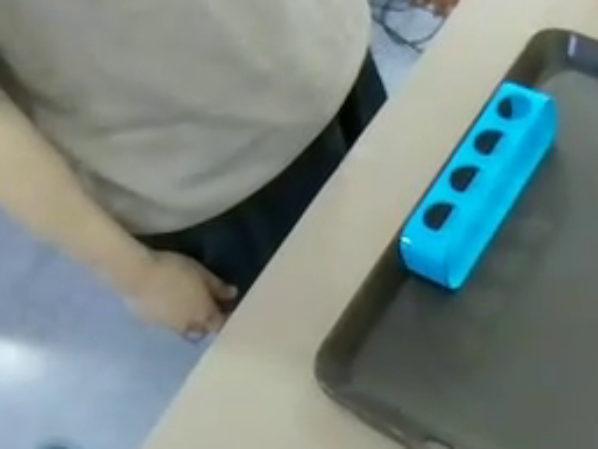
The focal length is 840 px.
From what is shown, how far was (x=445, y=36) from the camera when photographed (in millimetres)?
790

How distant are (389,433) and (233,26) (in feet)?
1.13

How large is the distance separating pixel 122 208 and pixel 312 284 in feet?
0.71

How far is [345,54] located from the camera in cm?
79.5

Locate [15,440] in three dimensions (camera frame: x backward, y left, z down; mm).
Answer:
(-1755, 632, 464)

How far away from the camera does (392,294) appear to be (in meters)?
0.65

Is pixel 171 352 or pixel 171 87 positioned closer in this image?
pixel 171 87

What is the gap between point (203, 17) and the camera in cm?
65.8

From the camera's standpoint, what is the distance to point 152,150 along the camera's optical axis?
2.394ft

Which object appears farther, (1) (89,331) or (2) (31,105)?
(1) (89,331)

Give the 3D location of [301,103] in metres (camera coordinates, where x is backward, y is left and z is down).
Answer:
(-0.764, -0.002, -0.110)

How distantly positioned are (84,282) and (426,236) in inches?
57.12

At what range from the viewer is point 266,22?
701 millimetres

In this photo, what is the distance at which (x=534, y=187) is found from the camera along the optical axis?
0.67 m

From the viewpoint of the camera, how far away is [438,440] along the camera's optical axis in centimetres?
58.6

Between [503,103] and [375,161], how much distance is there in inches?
4.99

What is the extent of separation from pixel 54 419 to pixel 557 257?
1.40 metres

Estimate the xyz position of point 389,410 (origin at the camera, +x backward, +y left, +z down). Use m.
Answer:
(-0.605, -0.067, 0.135)

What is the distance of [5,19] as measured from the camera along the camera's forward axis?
602 millimetres

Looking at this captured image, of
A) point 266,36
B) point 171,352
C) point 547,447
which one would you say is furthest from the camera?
point 171,352

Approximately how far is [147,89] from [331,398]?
288 millimetres

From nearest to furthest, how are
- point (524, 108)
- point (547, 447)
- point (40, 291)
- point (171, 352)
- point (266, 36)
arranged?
point (547, 447) < point (524, 108) < point (266, 36) < point (171, 352) < point (40, 291)
